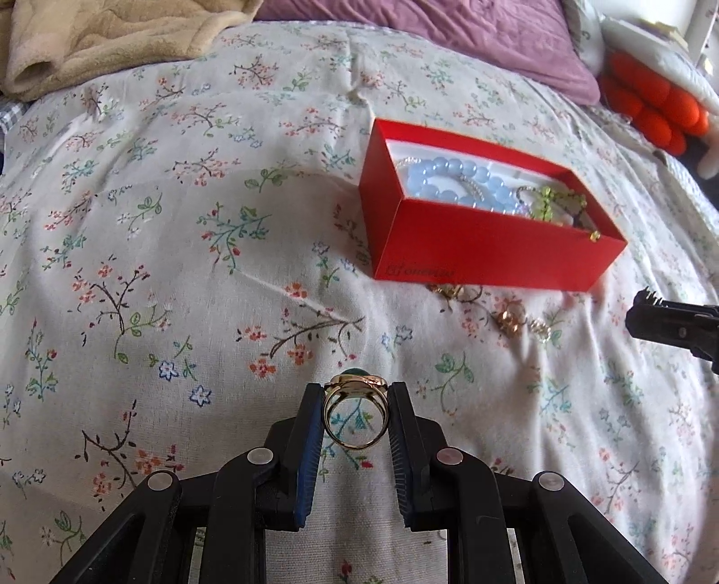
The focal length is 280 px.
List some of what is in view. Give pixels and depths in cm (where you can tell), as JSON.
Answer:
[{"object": "gold ring", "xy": [356, 415]}, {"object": "floral bed cover", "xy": [179, 269], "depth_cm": 16.0}]

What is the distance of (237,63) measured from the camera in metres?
0.299

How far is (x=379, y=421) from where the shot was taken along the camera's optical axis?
0.453 feet

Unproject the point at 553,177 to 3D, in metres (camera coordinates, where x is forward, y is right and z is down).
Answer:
(0.232, 0.165, -0.106)

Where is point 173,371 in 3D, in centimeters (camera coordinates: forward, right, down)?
(13.0, -8.5, 3.1)

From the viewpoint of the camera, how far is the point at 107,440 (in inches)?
4.15

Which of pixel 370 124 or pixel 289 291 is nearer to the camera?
pixel 289 291

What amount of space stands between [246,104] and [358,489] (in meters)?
0.323

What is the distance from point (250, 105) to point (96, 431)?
11.61 inches

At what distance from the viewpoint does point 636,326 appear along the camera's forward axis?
127 mm

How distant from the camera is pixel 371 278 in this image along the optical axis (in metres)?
0.185

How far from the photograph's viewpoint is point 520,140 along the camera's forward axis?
0.338 m

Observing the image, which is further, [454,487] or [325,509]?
[325,509]

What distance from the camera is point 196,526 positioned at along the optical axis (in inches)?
2.37

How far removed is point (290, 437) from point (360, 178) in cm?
20.0

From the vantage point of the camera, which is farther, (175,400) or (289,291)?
(289,291)

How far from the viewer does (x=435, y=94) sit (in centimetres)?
34.1

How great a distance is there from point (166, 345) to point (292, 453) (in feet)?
0.315
